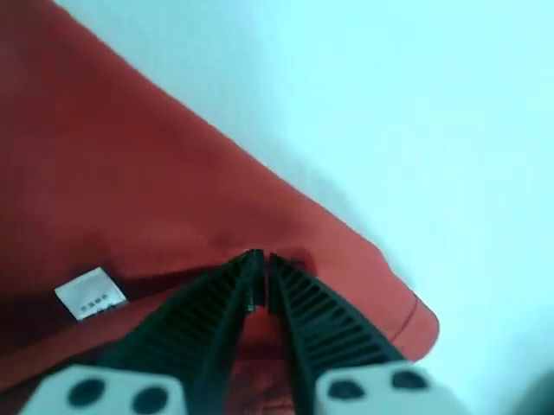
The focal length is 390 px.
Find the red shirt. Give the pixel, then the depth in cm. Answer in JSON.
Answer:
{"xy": [130, 173], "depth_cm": 13.1}

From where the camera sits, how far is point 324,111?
0.463 ft

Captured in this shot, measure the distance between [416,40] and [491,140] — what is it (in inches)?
1.85

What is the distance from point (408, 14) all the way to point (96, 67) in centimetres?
10.7

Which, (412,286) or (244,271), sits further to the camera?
(412,286)

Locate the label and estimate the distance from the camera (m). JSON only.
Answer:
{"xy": [89, 293], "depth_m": 0.134}

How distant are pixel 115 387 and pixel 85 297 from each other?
7.2 cm

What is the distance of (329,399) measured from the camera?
0.235 ft

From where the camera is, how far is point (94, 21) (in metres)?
0.130

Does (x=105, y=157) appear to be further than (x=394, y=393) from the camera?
Yes

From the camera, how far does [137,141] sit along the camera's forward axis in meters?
0.130

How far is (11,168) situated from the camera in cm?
12.4

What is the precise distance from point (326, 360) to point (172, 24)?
0.380ft

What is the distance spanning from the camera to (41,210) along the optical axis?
5.06 inches

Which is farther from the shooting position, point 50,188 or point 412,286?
point 412,286

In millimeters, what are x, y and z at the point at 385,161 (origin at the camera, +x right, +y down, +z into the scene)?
(37, -17, 146)

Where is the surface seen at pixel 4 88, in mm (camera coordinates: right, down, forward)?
(-89, -38, 123)

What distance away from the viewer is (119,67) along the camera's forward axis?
0.422 ft

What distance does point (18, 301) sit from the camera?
13.1 centimetres
